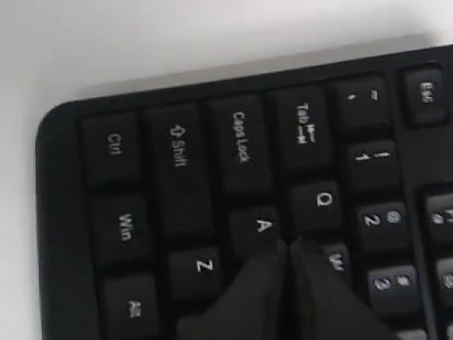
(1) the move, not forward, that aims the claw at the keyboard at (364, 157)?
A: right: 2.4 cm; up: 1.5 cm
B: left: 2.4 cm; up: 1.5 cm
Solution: A
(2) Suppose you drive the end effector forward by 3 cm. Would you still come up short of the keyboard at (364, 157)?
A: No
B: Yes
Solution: B
